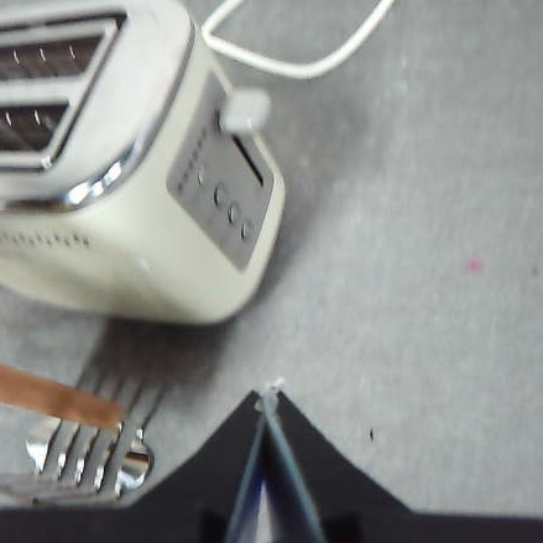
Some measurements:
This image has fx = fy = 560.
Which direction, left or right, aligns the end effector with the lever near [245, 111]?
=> Left.
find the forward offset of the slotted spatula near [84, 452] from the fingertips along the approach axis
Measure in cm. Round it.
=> Roughly 24 centimetres.
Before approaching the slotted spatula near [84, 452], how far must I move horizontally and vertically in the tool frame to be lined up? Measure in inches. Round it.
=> Left: 6 inches; down: 8 inches.
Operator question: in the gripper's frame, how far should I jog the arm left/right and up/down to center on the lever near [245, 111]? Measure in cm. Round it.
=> Left: 2 centimetres; up: 5 centimetres.
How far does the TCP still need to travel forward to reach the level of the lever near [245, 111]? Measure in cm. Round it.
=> Roughly 22 centimetres.
